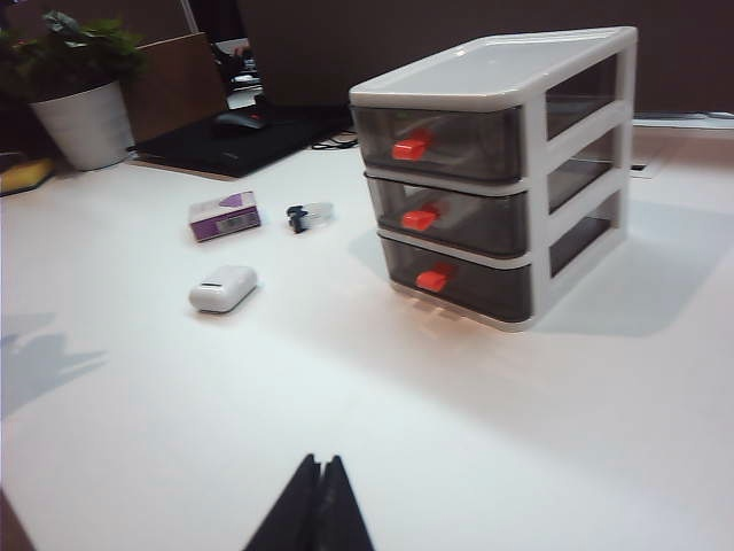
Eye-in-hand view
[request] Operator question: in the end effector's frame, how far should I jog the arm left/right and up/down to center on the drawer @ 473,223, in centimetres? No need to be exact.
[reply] right 7, down 6
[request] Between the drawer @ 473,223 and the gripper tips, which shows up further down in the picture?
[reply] the gripper tips
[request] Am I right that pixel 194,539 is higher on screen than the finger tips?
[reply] no
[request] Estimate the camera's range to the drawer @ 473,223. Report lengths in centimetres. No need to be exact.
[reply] 33
